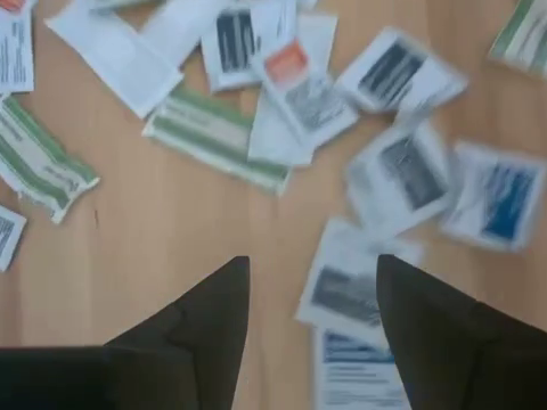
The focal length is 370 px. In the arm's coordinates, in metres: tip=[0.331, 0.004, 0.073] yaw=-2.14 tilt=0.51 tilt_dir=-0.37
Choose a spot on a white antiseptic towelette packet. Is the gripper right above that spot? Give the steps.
White antiseptic towelette packet: pixel (339, 305)
Where the gripper would land: (319, 264)
Gap right in the image ≈ 0.009 m
Gap up in the image ≈ -0.020 m
Image right, in the arm's axes = (cos(yaw), sin(yaw)) = (cos(-2.14), sin(-2.14)) = (-0.539, -0.842)
Image up, in the arm's axes = (-sin(yaw), cos(yaw)) = (0.842, -0.539)
Move = gap right × image right + gap up × image up = 0.009 × (-0.539, -0.842) + (-0.020) × (0.842, -0.539) = (-0.022, 0.003) m
Goal = tip + move = (0.331, 0.004) + (-0.022, 0.003) = (0.309, 0.007) m
Length of the move = √((-0.022)² + 0.003²) = 0.022 m
Lined up (within 0.02 m)? 0.022 ≥ 0.02, so no
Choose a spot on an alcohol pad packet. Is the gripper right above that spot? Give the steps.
Alcohol pad packet: pixel (46, 174)
Where the gripper would land: (319, 264)
Gap right in the image ≈ -0.154 m
Gap up in the image ≈ 0.050 m
Image right, in the arm's axes = (cos(yaw), sin(yaw)) = (cos(-2.14), sin(-2.14)) = (-0.539, -0.842)
Image up, in the arm's axes = (-sin(yaw), cos(yaw)) = (0.842, -0.539)
Move = gap right × image right + gap up × image up = -0.154 × (-0.539, -0.842) + 0.050 × (0.842, -0.539) = (0.125, 0.103) m
Goal = tip + move = (0.331, 0.004) + (0.125, 0.103) = (0.456, 0.107) m
Length of the move = √(0.125² + 0.103²) = 0.162 m
Lined up (within 0.02 m)? 0.162 ≥ 0.02, so no
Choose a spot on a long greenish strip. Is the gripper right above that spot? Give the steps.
Long greenish strip: pixel (9, 157)
Where the gripper would land: (319, 264)
Gap right in the image ≈ -0.176 m
Gap up in the image ≈ 0.060 m
Image right, in the arm's axes = (cos(yaw), sin(yaw)) = (cos(-2.14), sin(-2.14)) = (-0.539, -0.842)
Image up, in the arm's axes = (-sin(yaw), cos(yaw)) = (0.842, -0.539)
Move = gap right × image right + gap up × image up = -0.176 × (-0.539, -0.842) + 0.060 × (0.842, -0.539) = (0.145, 0.116) m
Goal = tip + move = (0.331, 0.004) + (0.145, 0.116) = (0.476, 0.120) m
Length of the move = √(0.145² + 0.116²) = 0.186 m
Lined up (within 0.02 m)? 0.186 ≥ 0.02, so no
